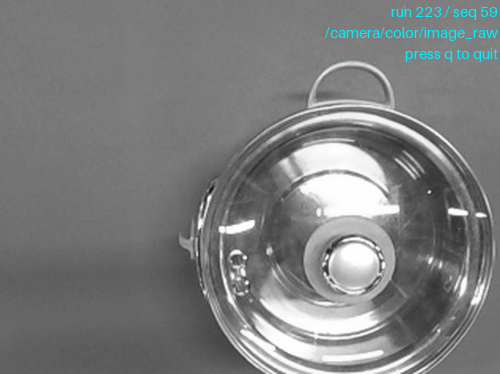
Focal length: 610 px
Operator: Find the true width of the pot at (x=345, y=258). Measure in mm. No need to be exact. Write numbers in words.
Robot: Two hundred thirty-nine millimetres.
